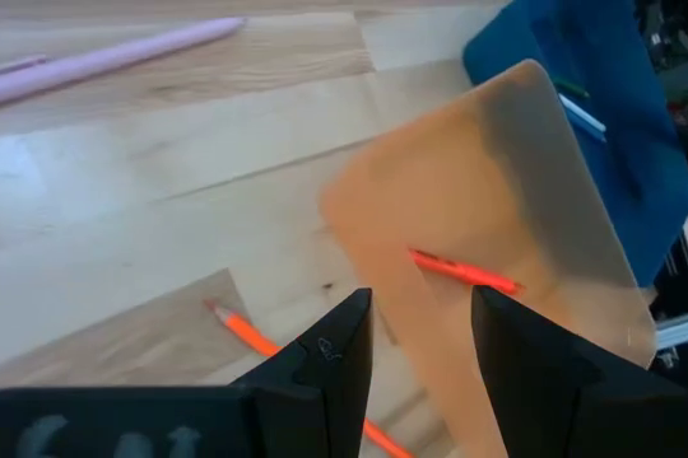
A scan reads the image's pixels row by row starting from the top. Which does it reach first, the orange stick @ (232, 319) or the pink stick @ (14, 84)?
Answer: The pink stick
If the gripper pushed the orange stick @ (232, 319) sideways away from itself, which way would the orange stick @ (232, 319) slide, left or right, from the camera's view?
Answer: Left
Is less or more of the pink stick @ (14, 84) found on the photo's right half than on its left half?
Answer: Less
